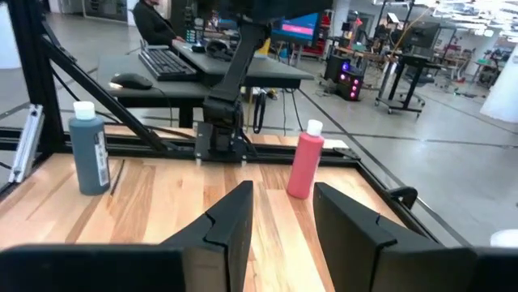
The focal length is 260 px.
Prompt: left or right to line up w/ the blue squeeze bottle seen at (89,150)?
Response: My answer: left.

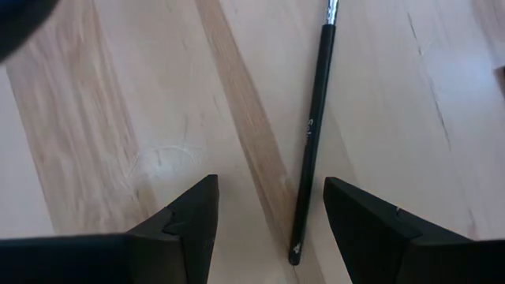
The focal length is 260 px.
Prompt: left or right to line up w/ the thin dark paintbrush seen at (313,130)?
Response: My answer: right.

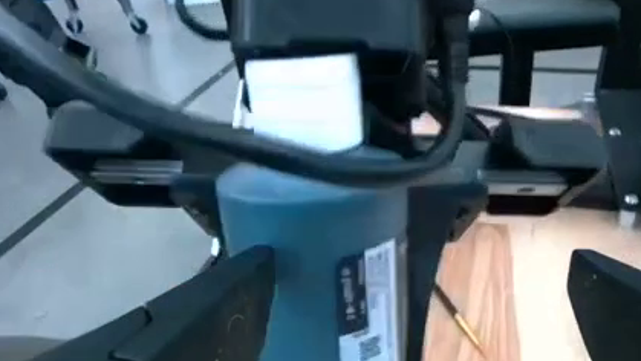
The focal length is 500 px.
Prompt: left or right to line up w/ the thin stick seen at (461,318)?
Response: My answer: right.

